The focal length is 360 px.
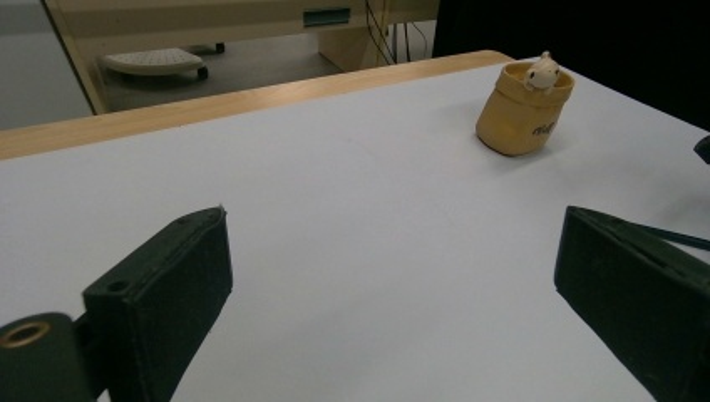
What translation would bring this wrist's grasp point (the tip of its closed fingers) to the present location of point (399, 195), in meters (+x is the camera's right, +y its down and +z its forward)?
(0.030, -0.013, 0.216)

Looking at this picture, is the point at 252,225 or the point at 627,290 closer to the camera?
the point at 627,290

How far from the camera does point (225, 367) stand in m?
0.205

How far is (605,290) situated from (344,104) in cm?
40.0

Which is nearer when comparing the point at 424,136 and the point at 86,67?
the point at 424,136

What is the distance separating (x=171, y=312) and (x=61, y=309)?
21.9cm

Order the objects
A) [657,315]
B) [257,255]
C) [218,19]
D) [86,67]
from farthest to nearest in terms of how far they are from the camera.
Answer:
[218,19], [86,67], [257,255], [657,315]

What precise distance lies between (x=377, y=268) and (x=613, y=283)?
0.197 metres

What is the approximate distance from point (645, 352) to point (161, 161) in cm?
36.3

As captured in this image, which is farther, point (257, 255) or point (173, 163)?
point (173, 163)

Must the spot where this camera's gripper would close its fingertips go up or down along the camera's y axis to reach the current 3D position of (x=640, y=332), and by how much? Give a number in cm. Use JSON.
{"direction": "down", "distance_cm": 1.8}

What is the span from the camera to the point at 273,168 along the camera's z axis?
34.3 centimetres

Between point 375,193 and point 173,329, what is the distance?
0.266 meters

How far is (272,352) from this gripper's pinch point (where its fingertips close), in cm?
14.2

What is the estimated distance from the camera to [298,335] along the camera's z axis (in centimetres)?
22.3

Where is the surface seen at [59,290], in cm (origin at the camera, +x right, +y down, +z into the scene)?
(-19.1, 5.8, 23.2)

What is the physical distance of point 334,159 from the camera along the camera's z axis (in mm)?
360

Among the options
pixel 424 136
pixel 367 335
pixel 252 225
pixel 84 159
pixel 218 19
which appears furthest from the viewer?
pixel 218 19

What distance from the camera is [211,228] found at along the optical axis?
0.084 m

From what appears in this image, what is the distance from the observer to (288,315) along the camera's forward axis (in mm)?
232

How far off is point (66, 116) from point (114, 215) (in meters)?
1.244

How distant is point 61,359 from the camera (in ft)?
0.166

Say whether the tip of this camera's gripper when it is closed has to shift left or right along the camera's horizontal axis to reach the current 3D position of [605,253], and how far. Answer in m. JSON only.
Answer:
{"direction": "right", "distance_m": 0.043}

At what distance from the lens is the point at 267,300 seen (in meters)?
0.239

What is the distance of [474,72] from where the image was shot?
558 mm

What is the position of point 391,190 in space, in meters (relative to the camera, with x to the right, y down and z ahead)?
(0.032, -0.010, 0.333)

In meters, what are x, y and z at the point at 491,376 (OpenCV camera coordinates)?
(0.080, 0.103, 0.213)
